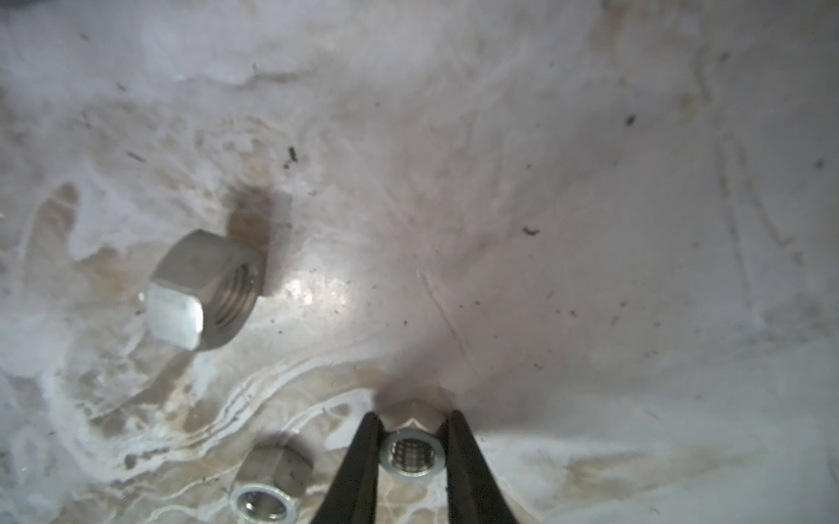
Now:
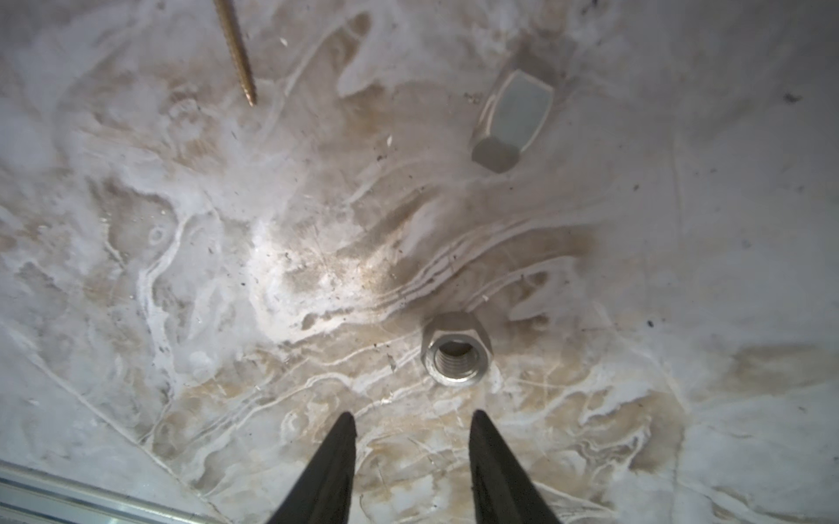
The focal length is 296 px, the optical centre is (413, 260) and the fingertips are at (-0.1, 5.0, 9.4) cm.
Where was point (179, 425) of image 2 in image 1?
out of view
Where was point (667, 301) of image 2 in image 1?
[478, 423]
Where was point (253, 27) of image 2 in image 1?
out of view
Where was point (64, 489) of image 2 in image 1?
out of view
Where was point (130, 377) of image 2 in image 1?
out of view
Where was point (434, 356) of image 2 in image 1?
[237, 503]
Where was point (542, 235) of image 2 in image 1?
[329, 371]
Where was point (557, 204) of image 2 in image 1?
[332, 342]
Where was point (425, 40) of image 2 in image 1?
[139, 204]
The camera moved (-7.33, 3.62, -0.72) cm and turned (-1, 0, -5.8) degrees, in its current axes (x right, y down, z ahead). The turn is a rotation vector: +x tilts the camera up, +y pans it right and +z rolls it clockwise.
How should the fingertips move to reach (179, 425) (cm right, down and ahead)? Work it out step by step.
In image 1: out of view, so can't triangulate
Depth by eye ≈ 15.5 cm
Right of the camera ≈ -12.3 cm
Down from the camera ≈ 8.1 cm
From the fingertips = (right, down, depth) − fingertips = (-12.3, 8.1, 15.5) − (-0.1, 5.0, 9.4) = (-12.2, 3.1, 6.1) cm
Between the fingers? no
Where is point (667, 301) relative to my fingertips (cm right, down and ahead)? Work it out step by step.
In image 1: (478, 423)
Lens distortion: small
With the camera's turn undone = (478, 423) rotated by (1, 0, 5.8) degrees = (461, 422)
Shift in x = 461 − 667 = -206 px
Pixels from centre = 461 − 413 = 48 px
Depth = (focal length × move right − pixels from centre × move ahead) ÷ shift = (296 × (-7.33) − 48 × (-0.72)) ÷ (-206) = (-2169.68 − (-34.56)) ÷ (-206) = -2135.12 ÷ (-206) = 10.4 cm
Right of the camera = (x − centre x) × depth ÷ focal length = (667 − 413) × 10.4 ÷ 296 = 8.9 cm
Down from the camera = (y − centre y) × depth ÷ focal length = (301 − 260) × 10.4 ÷ 296 = 1.4 cm
From the fingertips = (right, down, depth) − fingertips = (8.9, 1.4, 10.4) − (-0.1, 5.0, 9.4) = (9.0, -3.6, 1.0) cm
Between the fingers? no
